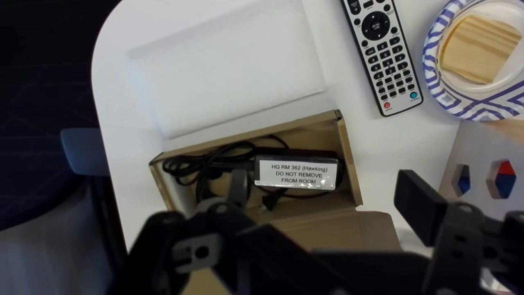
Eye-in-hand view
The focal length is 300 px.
In the camera image, is the remote control up or down from the adapter?
(A) down
(B) up

B

Does the adapter measure under 10 cm across?
(A) Yes
(B) No

A

Pick right or left: where is the remote control relative to the adapter in the photo?
(A) right
(B) left

A

